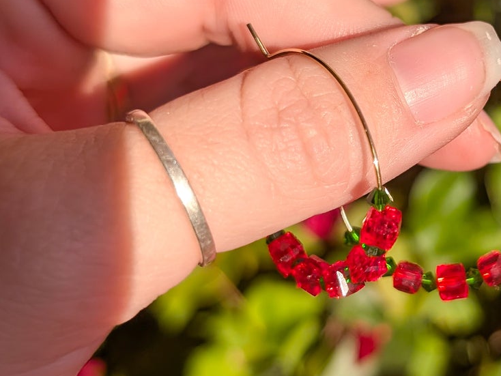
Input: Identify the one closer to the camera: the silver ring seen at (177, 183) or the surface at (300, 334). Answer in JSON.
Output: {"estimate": "silver ring seen at (177, 183)"}
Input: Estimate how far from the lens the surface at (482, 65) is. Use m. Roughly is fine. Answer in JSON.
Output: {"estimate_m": 0.16}
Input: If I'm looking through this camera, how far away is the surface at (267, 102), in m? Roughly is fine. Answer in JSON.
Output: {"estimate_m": 0.15}
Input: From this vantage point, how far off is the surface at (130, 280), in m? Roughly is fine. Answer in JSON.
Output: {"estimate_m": 0.15}
